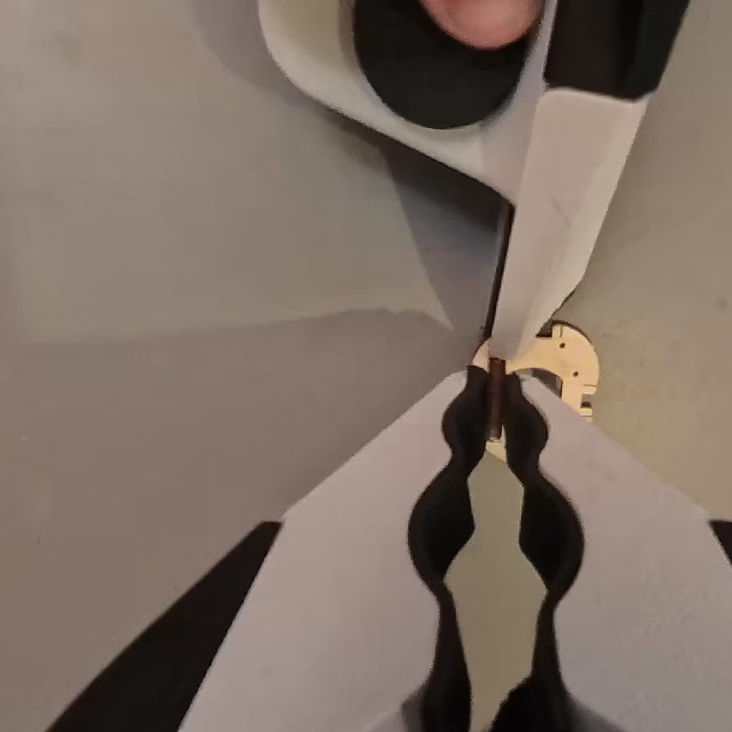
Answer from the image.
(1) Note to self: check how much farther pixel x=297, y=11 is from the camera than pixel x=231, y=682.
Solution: 44 mm.
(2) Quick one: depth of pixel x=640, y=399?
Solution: 168 mm.
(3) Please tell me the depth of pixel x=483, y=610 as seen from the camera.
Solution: 173 mm.
